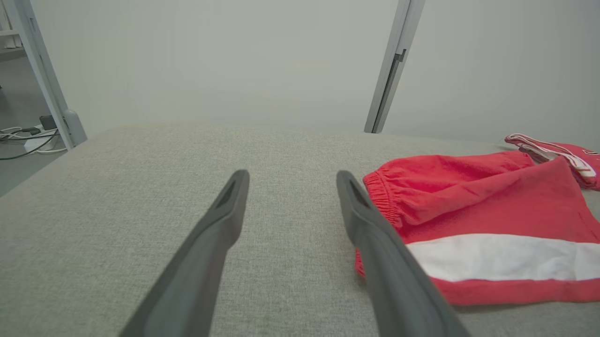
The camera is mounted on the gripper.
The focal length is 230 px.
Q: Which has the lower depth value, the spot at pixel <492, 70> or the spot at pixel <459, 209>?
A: the spot at pixel <459, 209>
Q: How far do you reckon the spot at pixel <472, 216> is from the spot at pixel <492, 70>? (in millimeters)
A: approx. 725 mm
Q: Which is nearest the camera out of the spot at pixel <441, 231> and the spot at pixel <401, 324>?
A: the spot at pixel <401, 324>
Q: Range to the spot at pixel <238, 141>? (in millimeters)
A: approx. 393 mm
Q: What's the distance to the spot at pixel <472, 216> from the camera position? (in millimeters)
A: approx. 215 mm
